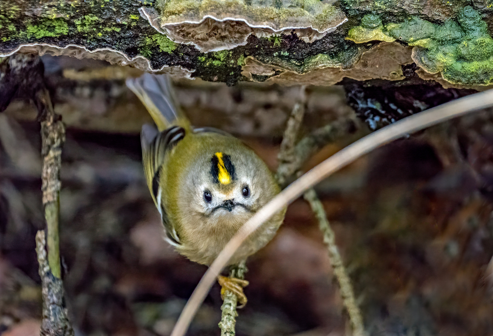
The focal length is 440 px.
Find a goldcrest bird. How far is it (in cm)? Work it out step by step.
Pixel: (201, 180)
Endpoints: (140, 77), (244, 298)
Span in pixels = √((244 - 140)² + (298 - 77)²) = 244 px
Physical span ≈ 8.4 cm
Distance from the camera = focal length × physical span / span in pixels = 440 × 8.4 / 244 = 15.1 cm
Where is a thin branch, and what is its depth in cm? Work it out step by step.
Pixel: (52, 177)
Endpoints: (47, 90), (54, 275)
Span in pixels = √((54 - 47)² + (275 - 90)²) = 185 px
Physical span ≈ 6.1 cm
Distance from the camera = focal length × physical span / span in pixels = 440 × 6.1 / 185 = 14.5 cm
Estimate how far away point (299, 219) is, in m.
0.181
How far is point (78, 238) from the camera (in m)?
0.181
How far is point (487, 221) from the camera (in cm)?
14.1
